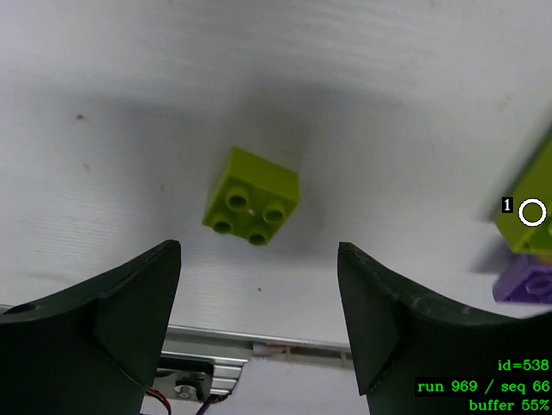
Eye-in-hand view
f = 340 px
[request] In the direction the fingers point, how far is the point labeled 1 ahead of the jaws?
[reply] 0.8 cm.
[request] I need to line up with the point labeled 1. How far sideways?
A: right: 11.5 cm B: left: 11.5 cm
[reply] A
